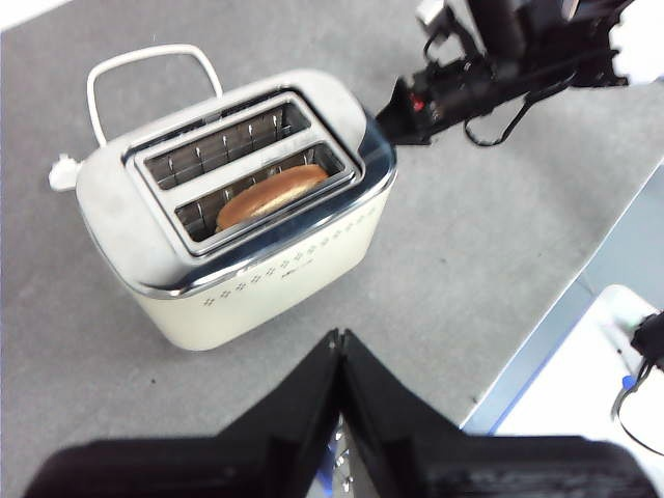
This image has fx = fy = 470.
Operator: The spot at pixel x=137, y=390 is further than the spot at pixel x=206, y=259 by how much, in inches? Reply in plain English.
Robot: Estimated 4.9 inches.
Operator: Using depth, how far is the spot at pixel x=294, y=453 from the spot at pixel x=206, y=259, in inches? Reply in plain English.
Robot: roughly 11.4 inches
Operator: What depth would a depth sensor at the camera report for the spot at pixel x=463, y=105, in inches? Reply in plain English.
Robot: 19.9 inches or so.
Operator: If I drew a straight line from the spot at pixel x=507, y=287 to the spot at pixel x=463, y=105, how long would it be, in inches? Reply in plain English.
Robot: roughly 8.8 inches
